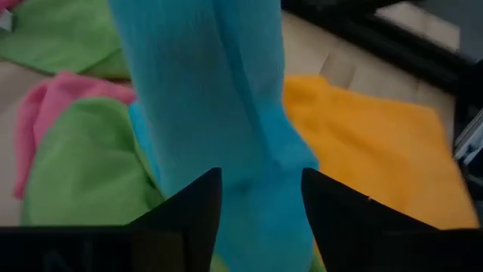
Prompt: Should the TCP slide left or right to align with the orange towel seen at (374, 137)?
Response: right

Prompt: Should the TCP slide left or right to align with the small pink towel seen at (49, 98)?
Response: left

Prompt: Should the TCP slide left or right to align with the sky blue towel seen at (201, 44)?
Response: left

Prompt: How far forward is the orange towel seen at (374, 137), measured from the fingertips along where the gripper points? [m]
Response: 0.170

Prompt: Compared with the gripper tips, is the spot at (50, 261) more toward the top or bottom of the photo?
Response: bottom

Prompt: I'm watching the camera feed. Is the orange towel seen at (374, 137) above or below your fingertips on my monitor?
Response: above

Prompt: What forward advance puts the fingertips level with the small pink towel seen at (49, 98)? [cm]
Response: 9.8

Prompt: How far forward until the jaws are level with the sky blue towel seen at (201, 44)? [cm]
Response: 1.4

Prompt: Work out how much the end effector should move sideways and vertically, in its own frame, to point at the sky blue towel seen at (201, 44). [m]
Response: 0.028 left; 0.057 up

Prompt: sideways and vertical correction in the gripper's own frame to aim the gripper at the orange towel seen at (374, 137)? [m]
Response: 0.142 right; 0.040 down

